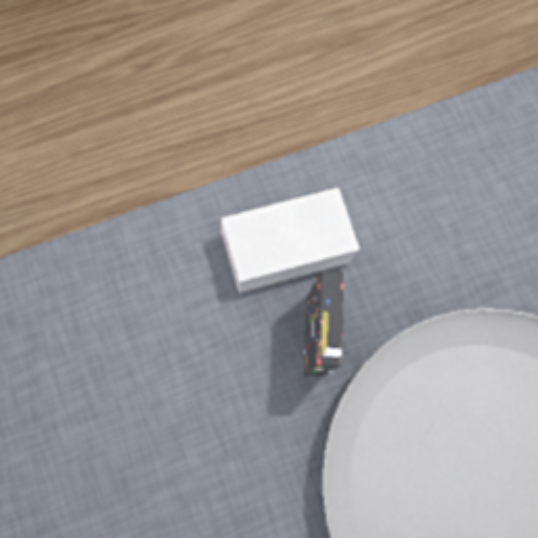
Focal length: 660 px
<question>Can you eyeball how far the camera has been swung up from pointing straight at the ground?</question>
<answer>15 deg</answer>
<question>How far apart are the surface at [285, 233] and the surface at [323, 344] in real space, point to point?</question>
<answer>4 inches</answer>
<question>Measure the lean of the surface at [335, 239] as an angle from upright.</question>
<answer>90 deg</answer>
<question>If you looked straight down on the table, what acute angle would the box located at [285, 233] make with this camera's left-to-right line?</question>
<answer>16 deg</answer>
